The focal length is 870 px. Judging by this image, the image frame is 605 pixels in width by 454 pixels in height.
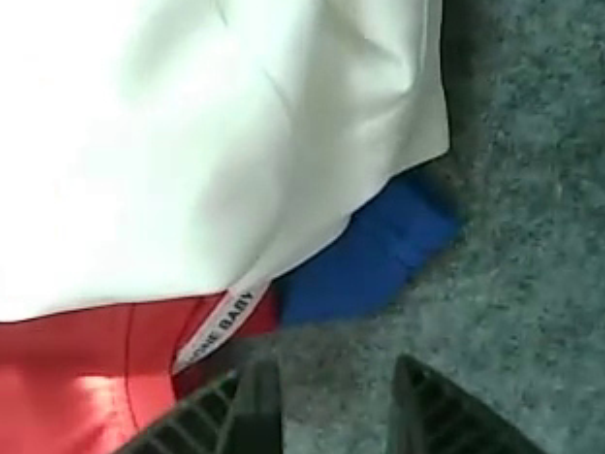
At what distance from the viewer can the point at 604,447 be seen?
0.23 metres

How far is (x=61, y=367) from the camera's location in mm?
228

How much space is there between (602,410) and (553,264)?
4.0 cm

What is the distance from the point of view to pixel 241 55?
0.565ft

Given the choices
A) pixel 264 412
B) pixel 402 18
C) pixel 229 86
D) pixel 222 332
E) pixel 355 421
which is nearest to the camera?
pixel 264 412

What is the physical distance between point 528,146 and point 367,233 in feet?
0.16

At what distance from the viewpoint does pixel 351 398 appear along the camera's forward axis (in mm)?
242

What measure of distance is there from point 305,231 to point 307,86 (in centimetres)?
3.7

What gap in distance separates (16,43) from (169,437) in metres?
0.10

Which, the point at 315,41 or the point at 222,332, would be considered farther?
the point at 222,332

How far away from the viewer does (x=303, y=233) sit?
7.79 inches

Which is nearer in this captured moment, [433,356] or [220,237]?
[220,237]

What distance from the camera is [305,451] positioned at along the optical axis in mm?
244

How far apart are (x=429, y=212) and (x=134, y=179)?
8.7cm

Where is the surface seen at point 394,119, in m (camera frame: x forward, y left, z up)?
(0.196, -0.021, 0.024)

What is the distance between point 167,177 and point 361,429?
10.6 centimetres

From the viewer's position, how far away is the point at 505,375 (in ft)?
0.77

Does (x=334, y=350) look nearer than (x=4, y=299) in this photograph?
No

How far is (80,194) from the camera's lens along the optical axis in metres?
0.18

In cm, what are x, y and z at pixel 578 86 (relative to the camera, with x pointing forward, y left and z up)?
(23.2, -7.4, 3.7)

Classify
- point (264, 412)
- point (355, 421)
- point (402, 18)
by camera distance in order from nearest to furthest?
point (264, 412), point (402, 18), point (355, 421)

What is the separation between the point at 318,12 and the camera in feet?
0.58

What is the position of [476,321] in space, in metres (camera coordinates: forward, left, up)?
(0.235, -0.047, -0.026)
